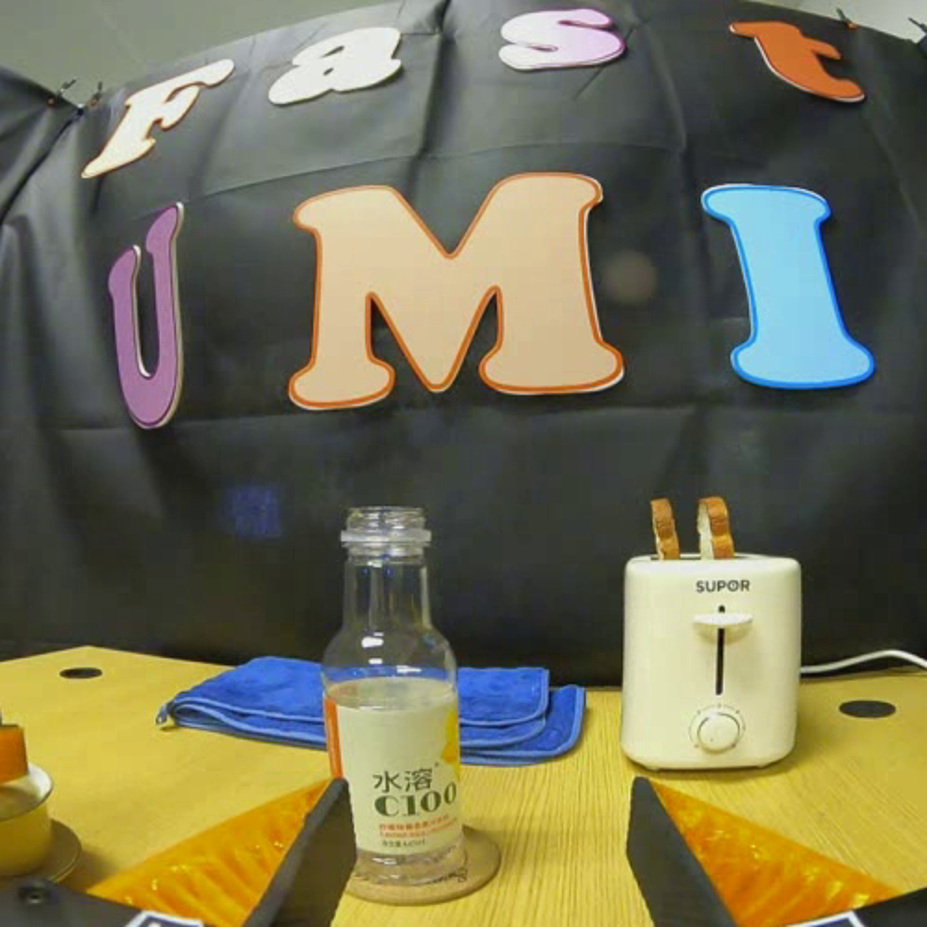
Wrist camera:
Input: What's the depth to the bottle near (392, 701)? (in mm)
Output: 226 mm
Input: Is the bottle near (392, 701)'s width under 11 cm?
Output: yep
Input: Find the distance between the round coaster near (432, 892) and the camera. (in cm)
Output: 22.2 cm
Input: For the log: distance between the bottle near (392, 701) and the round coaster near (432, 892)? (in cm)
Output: 10.9 cm
